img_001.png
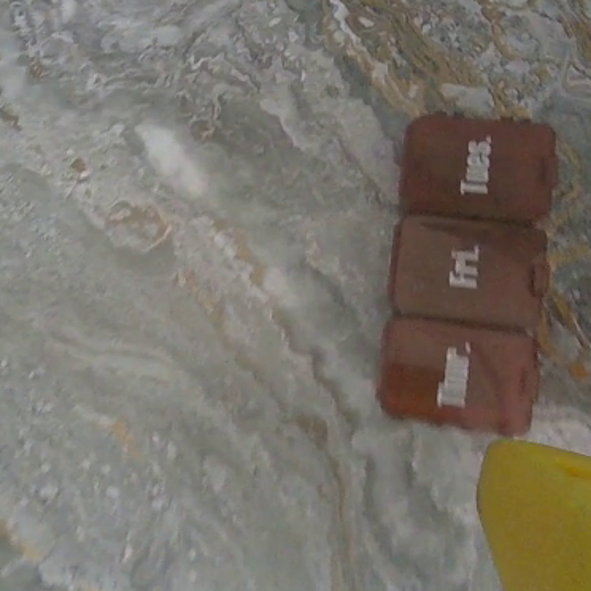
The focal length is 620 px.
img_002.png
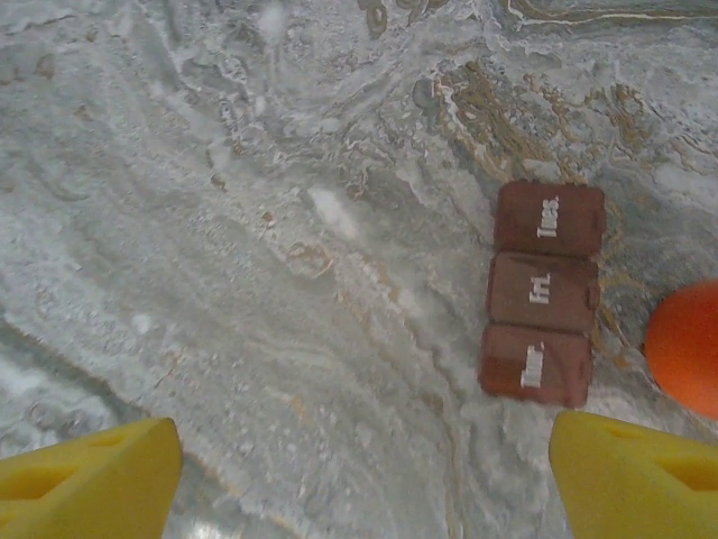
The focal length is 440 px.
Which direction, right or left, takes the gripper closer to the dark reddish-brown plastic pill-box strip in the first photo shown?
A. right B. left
A
